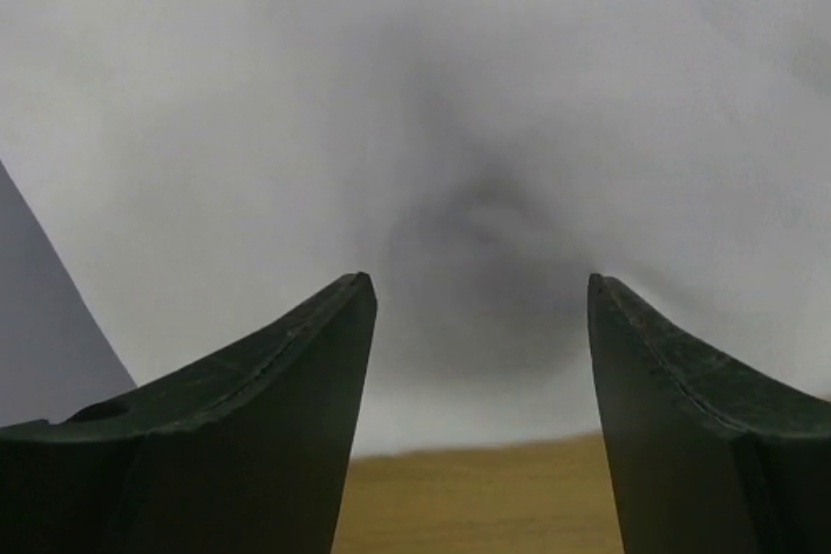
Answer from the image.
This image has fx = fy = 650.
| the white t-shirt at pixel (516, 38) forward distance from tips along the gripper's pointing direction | 4.9 cm |
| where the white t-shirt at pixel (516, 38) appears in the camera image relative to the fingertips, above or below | above |
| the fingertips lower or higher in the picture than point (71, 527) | higher |
